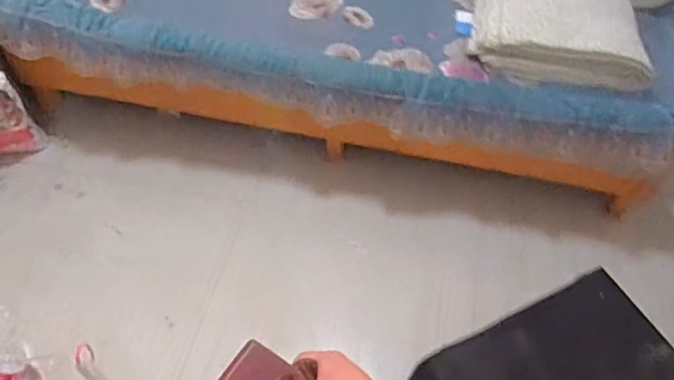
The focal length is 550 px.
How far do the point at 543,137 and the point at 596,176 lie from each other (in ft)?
0.725

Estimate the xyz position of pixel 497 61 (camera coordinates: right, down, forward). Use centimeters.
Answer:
(43.0, -33.7, 144.4)

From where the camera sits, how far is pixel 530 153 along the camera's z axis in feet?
5.083

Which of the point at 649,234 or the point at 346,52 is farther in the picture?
the point at 649,234

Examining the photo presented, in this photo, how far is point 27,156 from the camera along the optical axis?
5.803 ft

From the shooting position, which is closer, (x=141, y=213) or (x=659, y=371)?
(x=659, y=371)

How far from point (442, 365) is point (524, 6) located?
985 millimetres

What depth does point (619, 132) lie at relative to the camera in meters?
1.398

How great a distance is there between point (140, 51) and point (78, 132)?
45.1 centimetres

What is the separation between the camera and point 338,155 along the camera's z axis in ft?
5.610

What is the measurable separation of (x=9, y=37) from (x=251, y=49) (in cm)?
63.4

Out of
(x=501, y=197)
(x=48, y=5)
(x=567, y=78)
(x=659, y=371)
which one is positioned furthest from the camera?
(x=501, y=197)

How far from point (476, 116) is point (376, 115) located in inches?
10.91

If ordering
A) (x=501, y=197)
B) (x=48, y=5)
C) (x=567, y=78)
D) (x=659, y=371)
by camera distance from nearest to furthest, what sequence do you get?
(x=659, y=371)
(x=567, y=78)
(x=48, y=5)
(x=501, y=197)

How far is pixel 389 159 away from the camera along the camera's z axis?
1716 mm

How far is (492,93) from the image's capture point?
1468 millimetres

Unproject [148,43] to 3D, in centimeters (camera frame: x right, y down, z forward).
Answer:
(-49.1, -38.3, 153.9)

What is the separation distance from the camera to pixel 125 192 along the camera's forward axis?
175.2 cm

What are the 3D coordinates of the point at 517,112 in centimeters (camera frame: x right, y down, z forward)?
(50.0, -21.1, 148.2)

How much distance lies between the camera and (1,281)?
1.559 metres

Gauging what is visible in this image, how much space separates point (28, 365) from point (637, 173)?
1.580m

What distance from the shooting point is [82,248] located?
1619mm

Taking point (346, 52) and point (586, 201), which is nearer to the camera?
point (346, 52)
